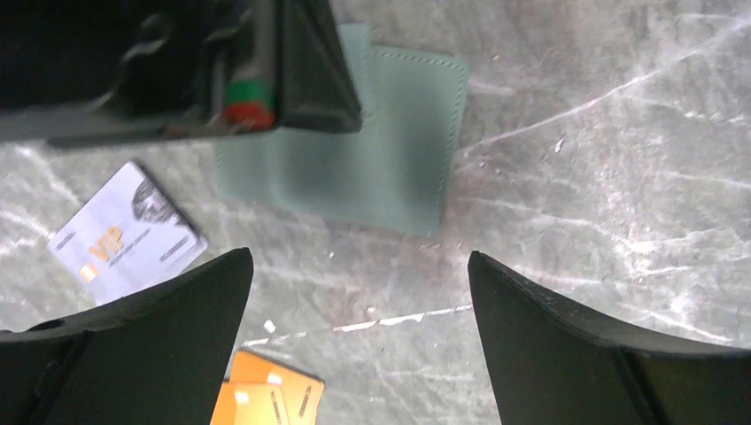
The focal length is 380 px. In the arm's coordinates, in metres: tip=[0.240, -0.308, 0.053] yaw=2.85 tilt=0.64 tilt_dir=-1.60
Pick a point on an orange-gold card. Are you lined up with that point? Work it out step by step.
Orange-gold card: at (254, 369)
Where the gripper would land if lowered vertically: (378, 228)
Gap right in the picture ≈ -0.073 m
Gap up in the picture ≈ -0.093 m
Picture right, in the arm's axes = (cos(yaw), sin(yaw)) = (cos(2.85), sin(2.85)) = (-0.958, 0.287)
Picture up, in the arm's axes = (-sin(yaw), cos(yaw)) = (-0.287, -0.958)
Move = gap right * picture right + gap up * picture up = -0.073 * (-0.958, 0.287) + (-0.093) * (-0.287, -0.958) = (0.097, 0.068) m
Goal = tip + move = (0.240, -0.308) + (0.097, 0.068) = (0.337, -0.240) m
Length of the move = sqrt(0.097^2 + 0.068^2) = 0.118 m
Lined up (within 0.02 m)? 0.118 >= 0.02, so no
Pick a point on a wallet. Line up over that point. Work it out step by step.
Wallet: at (366, 177)
Where the gripper would land if lowered vertically: (378, 228)
Gap right in the picture ≈ -0.006 m
Gap up in the picture ≈ 0.025 m
Picture right, in the arm's axes = (cos(yaw), sin(yaw)) = (cos(2.85), sin(2.85)) = (-0.958, 0.287)
Picture up, in the arm's axes = (-sin(yaw), cos(yaw)) = (-0.287, -0.958)
Move = gap right * picture right + gap up * picture up = -0.006 * (-0.958, 0.287) + 0.025 * (-0.287, -0.958) = (-0.001, -0.026) m
Goal = tip + move = (0.240, -0.308) + (-0.001, -0.026) = (0.239, -0.334) m
Length of the move = sqrt((-0.001)^2 + (-0.026)^2) = 0.026 m
Lined up to begin with (within 0.02 m)? 0.026 >= 0.02, so no
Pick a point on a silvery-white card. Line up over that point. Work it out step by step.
Silvery-white card: at (126, 243)
Where the gripper would land if lowered vertically: (378, 228)
Gap right in the picture ≈ -0.141 m
Gap up in the picture ≈ -0.017 m
Picture right, in the arm's axes = (cos(yaw), sin(yaw)) = (cos(2.85), sin(2.85)) = (-0.958, 0.287)
Picture up, in the arm's axes = (-sin(yaw), cos(yaw)) = (-0.287, -0.958)
Move = gap right * picture right + gap up * picture up = -0.141 * (-0.958, 0.287) + (-0.017) * (-0.287, -0.958) = (0.140, -0.024) m
Goal = tip + move = (0.240, -0.308) + (0.140, -0.024) = (0.380, -0.332) m
Length of the move = sqrt(0.140^2 + (-0.024)^2) = 0.142 m
Lined up to begin with (within 0.02 m)? 0.142 >= 0.02, so no
